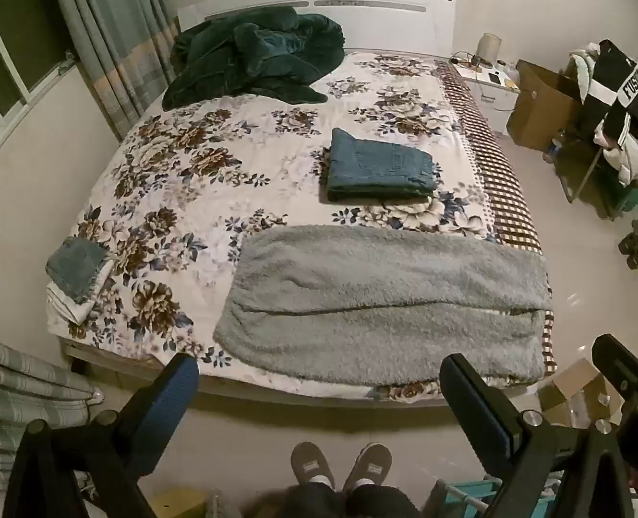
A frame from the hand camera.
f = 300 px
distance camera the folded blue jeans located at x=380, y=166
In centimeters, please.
82.3 centimeters.
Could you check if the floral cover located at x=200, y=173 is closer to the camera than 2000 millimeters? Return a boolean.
True
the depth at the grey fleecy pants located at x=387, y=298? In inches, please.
27.3 inches.
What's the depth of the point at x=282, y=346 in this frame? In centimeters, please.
67.9 centimeters.
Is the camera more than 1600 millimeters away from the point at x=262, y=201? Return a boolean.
False
